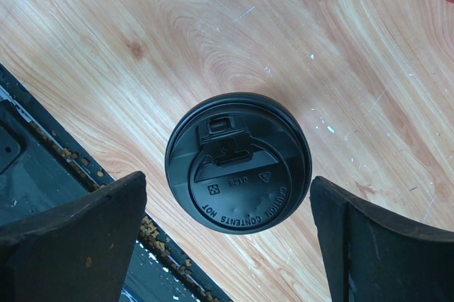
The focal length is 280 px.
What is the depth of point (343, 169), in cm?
27.8
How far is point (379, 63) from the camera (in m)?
0.247
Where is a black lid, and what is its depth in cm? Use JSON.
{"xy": [238, 167], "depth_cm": 15.5}
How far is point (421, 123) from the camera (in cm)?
26.0
